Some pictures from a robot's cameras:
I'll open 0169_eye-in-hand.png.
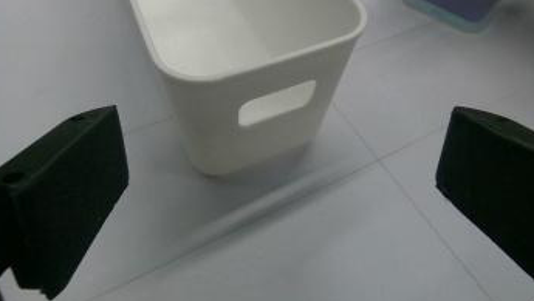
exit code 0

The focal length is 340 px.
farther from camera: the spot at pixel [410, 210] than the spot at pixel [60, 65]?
no
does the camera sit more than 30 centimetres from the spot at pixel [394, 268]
no
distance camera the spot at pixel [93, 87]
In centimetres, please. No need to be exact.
25
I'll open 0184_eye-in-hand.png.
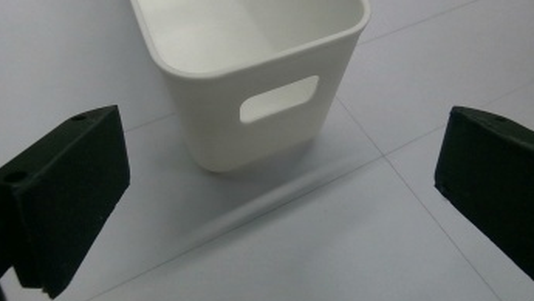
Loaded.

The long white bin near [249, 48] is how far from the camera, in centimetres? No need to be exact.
26
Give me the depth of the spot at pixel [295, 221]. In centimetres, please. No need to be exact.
20
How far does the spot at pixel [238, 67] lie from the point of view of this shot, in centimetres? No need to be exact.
13
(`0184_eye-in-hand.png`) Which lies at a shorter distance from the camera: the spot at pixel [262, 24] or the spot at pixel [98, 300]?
spot at pixel [98, 300]
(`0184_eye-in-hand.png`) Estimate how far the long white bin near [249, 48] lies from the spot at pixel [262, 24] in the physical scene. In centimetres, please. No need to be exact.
2
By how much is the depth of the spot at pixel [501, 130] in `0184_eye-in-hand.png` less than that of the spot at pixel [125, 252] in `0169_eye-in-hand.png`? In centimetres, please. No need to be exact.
11
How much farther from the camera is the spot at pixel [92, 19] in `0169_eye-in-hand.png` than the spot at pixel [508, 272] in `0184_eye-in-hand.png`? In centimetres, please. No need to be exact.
10
